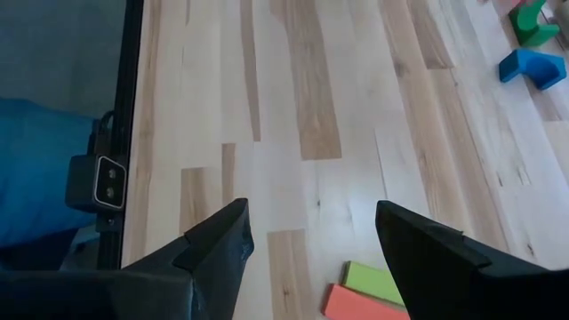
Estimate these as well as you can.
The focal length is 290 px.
lateral correction for the green block at x=368, y=280: Right by 6.4 cm.
planar end effector move to the long red block at x=348, y=306: Right by 4.3 cm, then down by 15.9 cm.
the small blue block at x=542, y=66 depth value: 36.2 cm.
the long red block at x=348, y=306 forward distance from tips along the approach axis: 10.3 cm.
the green block at x=368, y=280 vertical displacement from gripper boresight, wrist camera: Down by 14.5 cm.
the green block at x=368, y=280 distance along gripper axis: 12.0 cm.
claw alignment to the small blue block at x=542, y=66: Right by 30.9 cm, then up by 4.2 cm.
